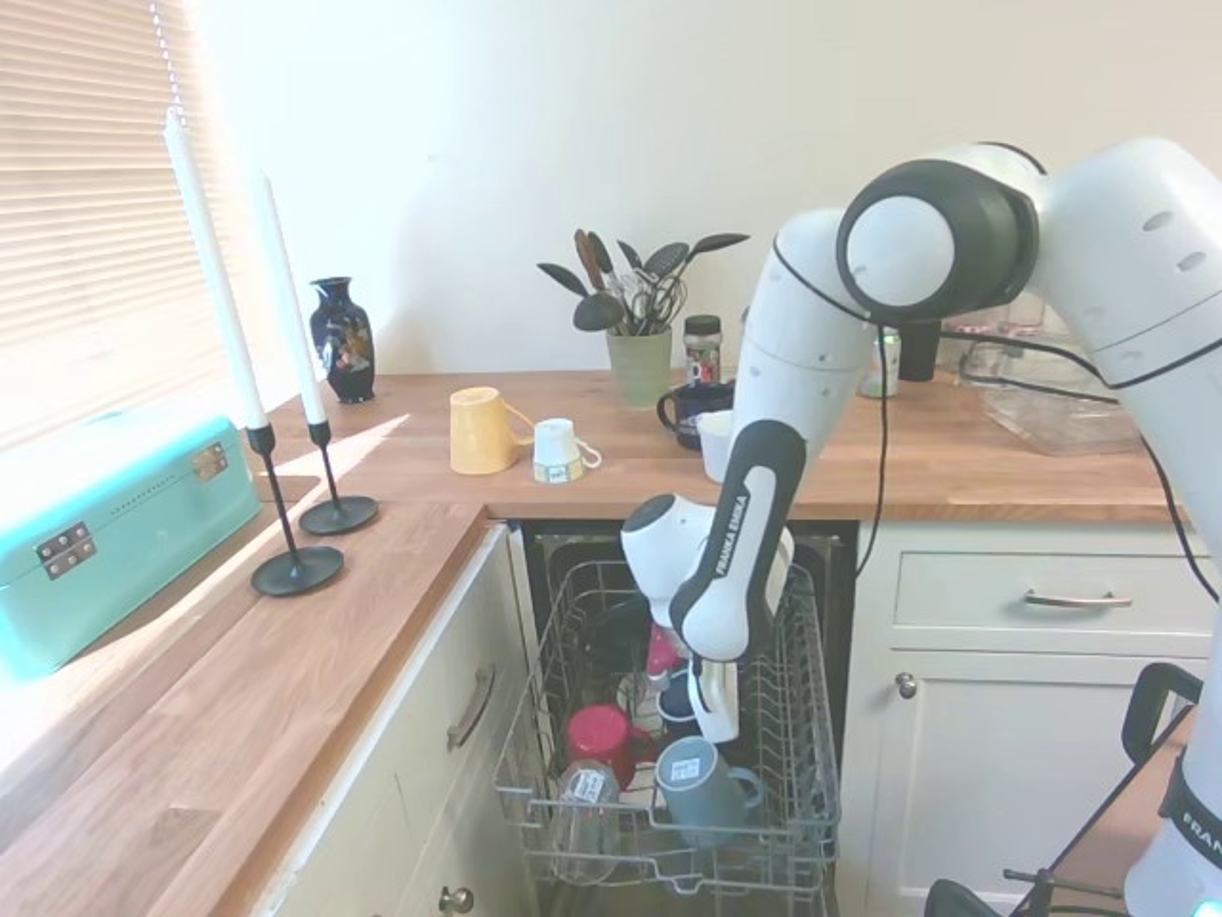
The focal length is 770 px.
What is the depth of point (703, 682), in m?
0.82
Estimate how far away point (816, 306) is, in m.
0.61
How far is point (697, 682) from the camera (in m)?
0.81
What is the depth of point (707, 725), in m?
0.82
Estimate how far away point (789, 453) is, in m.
0.65
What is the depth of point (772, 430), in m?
0.65
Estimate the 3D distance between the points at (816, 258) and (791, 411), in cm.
12.7
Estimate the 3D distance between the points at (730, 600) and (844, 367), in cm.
23.2
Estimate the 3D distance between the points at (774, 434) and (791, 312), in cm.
10.2
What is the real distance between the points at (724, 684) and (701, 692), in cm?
6.2
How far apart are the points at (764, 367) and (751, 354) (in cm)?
2.1
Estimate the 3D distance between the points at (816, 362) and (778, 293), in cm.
6.6
